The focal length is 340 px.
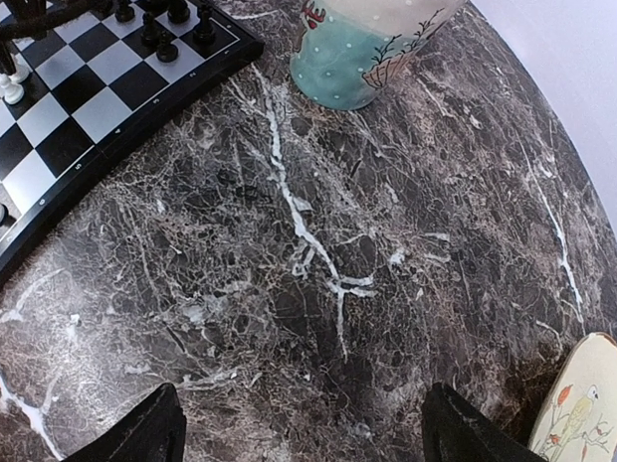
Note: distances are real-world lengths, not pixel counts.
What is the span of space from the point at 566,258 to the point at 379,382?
24.5cm

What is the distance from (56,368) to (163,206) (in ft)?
0.41

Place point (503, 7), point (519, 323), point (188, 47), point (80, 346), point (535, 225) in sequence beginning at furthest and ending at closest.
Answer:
point (503, 7) > point (535, 225) > point (519, 323) > point (188, 47) > point (80, 346)

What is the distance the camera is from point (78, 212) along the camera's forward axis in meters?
0.18

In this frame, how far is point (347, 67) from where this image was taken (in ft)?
0.63

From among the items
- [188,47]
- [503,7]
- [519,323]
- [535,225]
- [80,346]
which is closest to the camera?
[80,346]

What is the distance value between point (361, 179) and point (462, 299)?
11.8 centimetres

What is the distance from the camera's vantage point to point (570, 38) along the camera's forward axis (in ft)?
0.95

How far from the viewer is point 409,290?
227 millimetres

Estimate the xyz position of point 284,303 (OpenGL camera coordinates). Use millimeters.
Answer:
(-15, -44, -204)

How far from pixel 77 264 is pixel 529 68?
0.54 metres

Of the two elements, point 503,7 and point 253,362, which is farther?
point 503,7

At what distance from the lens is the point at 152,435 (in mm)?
72

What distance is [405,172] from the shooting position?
0.25 metres

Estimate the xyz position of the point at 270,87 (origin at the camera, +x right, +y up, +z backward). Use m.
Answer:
(-0.028, 0.106, -0.237)

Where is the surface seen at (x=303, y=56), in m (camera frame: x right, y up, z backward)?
(-0.003, 0.118, -0.210)

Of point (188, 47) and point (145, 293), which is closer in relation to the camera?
point (145, 293)

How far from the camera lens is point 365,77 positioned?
0.659 feet

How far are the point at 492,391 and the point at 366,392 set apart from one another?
11.5cm

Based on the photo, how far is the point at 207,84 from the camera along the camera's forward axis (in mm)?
214

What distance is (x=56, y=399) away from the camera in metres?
0.15

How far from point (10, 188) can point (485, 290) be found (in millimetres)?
348

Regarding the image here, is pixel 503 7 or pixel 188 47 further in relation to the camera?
pixel 503 7
